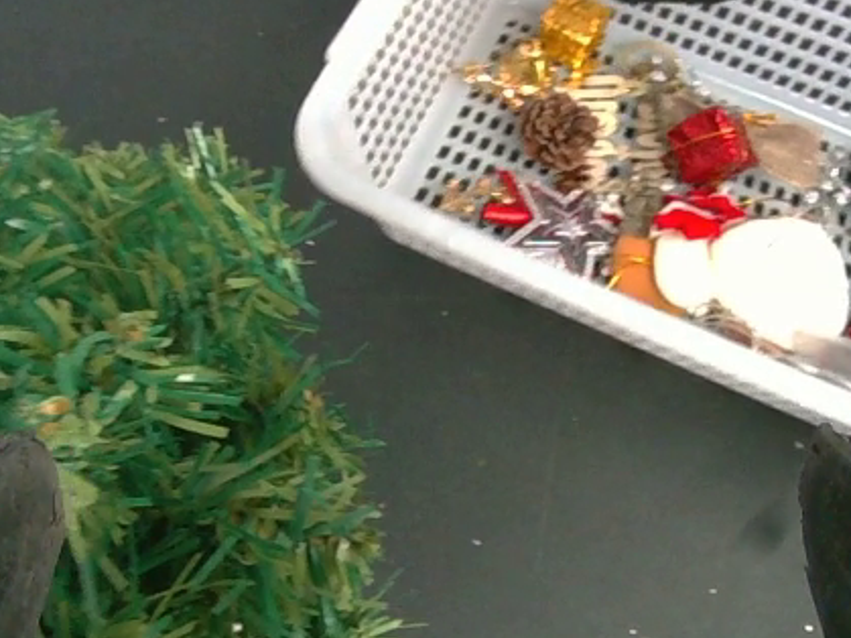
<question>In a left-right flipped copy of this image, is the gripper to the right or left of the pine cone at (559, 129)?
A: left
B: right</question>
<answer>B</answer>
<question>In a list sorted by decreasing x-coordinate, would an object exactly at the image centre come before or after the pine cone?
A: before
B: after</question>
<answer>B</answer>
